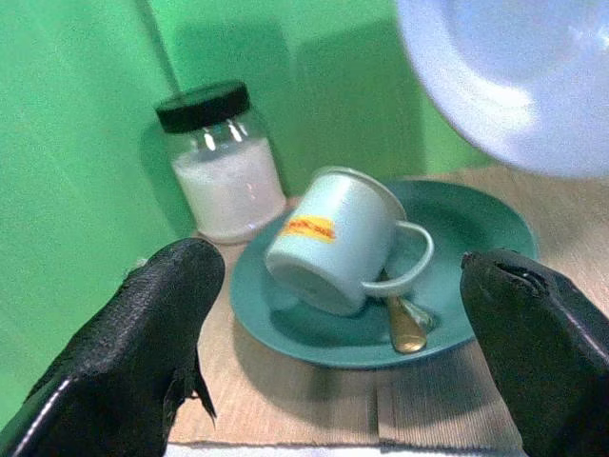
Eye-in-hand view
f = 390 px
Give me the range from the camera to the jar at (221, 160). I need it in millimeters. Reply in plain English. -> From the viewpoint of this photo, the jar at (221, 160) is 357 millimeters away.
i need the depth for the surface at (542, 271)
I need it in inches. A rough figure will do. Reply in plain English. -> Seen from the camera, the surface at (542, 271) lies at a depth of 3 inches.
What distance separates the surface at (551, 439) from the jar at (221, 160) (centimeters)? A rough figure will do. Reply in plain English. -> A straight line from the surface at (551, 439) to the jar at (221, 160) would be 33 centimeters long.
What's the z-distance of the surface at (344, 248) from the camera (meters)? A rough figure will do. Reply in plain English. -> The camera sees the surface at (344, 248) at a depth of 0.23 meters.
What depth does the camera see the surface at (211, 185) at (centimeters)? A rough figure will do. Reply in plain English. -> The depth of the surface at (211, 185) is 37 centimeters.
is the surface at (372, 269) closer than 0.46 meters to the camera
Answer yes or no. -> Yes
